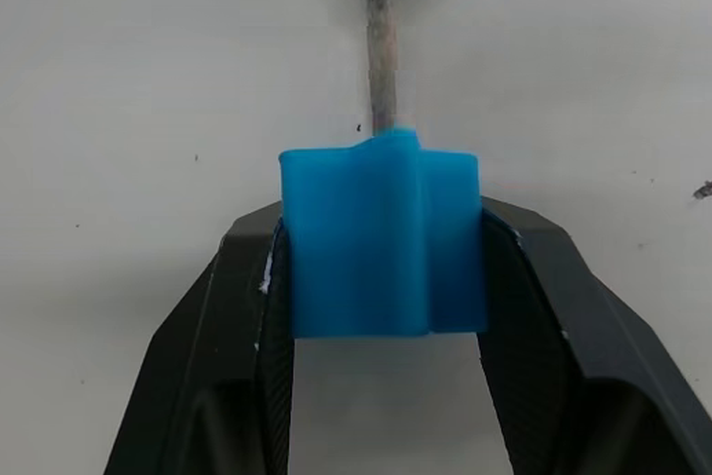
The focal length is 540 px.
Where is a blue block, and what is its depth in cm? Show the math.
Location: (380, 214)
Edges: (377, 136), (389, 335)
Apparent size = √((389 − 377)² + (335 − 136)²) = 199 px
Actual size ≈ 2.9 cm
Depth = focal length × actual size ÷ apparent size = 540 × 2.9 ÷ 199 = 7.9 cm
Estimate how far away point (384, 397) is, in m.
0.080
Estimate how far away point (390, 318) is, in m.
0.076
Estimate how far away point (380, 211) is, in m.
0.078
